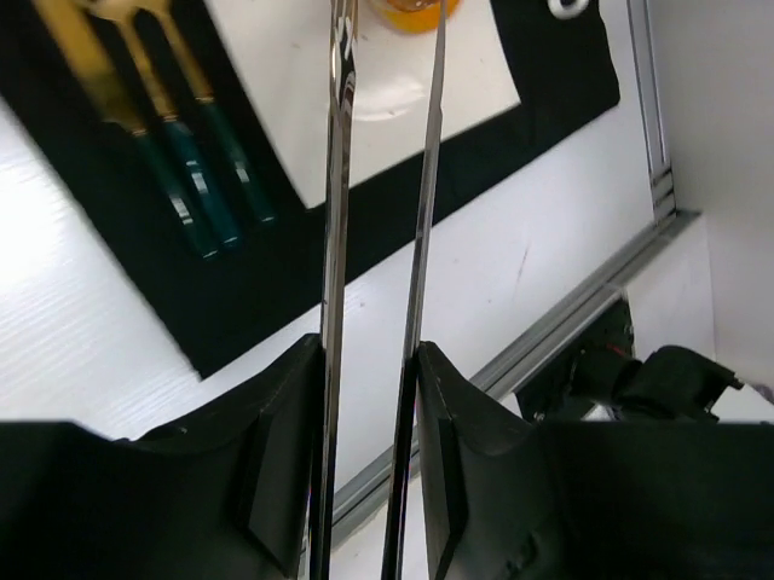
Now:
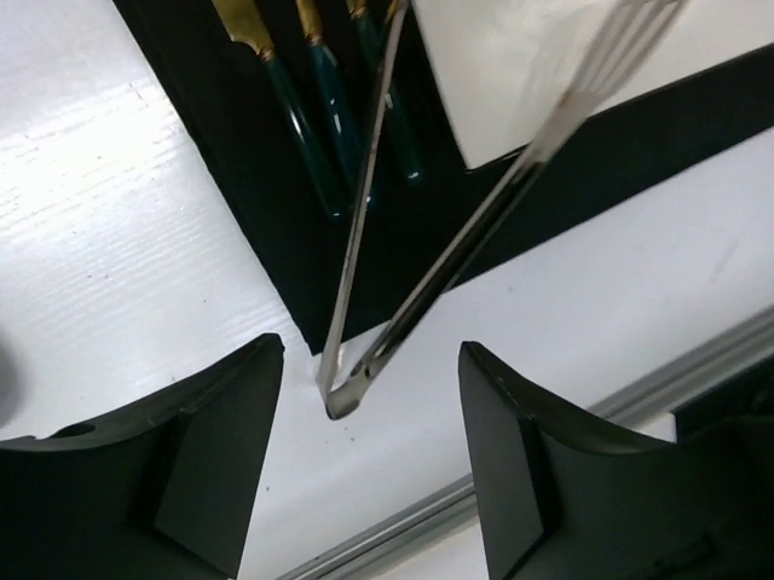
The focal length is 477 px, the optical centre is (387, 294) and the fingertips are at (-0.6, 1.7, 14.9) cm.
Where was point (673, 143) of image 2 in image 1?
[459, 179]
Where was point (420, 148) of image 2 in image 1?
[269, 197]
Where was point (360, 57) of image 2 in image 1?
[210, 130]
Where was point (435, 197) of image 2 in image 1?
[287, 235]
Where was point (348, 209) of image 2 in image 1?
[219, 248]
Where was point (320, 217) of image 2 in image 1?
[196, 257]
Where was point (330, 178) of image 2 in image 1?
[200, 224]
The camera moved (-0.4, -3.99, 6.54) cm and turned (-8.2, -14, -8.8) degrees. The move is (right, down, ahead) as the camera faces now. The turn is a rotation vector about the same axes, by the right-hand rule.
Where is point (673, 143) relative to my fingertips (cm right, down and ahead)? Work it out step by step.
In image 1: (459, 179)
Lens distortion: small
Without the rotation = (459, 179) rotated by (8.2, 14, 8.8) degrees = (617, 115)
Disparity in x = 617 - 673 = -56 px
Pixels from centre = 617 - 387 = 230 px
Depth = (focal length * move right - pixels from centre * move ahead) / disparity = (477 * (-0.4) - 230 * 6.54) / (-56) = (-190.8 - 1504.2) / (-56) = -1695 / (-56) = 30.3 cm
Right of the camera ≈ 18.5 cm
Down from the camera ≈ -9.7 cm
From the fingertips = (right, down, depth) - fingertips = (18.5, -9.7, 30.3) - (-0.6, 1.7, 14.9) = (19.1, -11.4, 15.4) cm
Between the fingers? no
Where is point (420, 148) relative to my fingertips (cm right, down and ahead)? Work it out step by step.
In image 1: (269, 197)
Lens distortion: small
Without the rotation = (269, 197) rotated by (8.2, 14, 8.8) degrees = (407, 118)
Disparity in y = 118 - 148 = -30 px
Pixels from centre = 118 - 294 = -176 px
Depth = (focal length * move down - pixels from centre * move ahead) / disparity = (477 * (-3.99) - (-176) * 6.54) / (-30) = (-1903.23 - (-1151.04)) / (-30) = -752.19 / (-30) = 25.1 cm
Right of the camera = (x - centre x) * depth / focal length = (420 - 387) * 25.1 / 477 = 1.7 cm
Down from the camera = (y - centre y) * depth / focal length = (148 - 294) * 25.1 / 477 = -7.7 cm
From the fingertips = (right, down, depth) - fingertips = (1.7, -7.7, 25.1) - (-0.6, 1.7, 14.9) = (2.3, -9.4, 10.2) cm
Between the fingers? no
